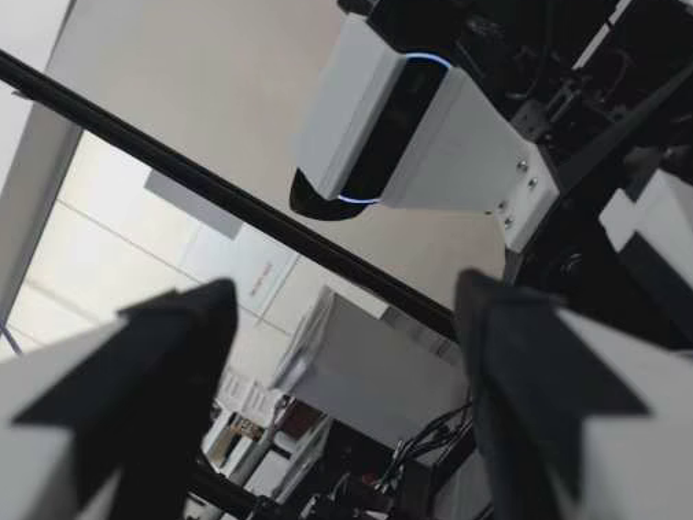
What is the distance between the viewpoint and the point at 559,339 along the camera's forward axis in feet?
0.289

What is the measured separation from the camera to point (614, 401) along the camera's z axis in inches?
2.91

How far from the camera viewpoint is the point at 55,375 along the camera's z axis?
0.262 ft

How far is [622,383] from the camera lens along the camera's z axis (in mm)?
77

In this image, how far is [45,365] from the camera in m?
0.082

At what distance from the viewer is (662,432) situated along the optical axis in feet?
0.225
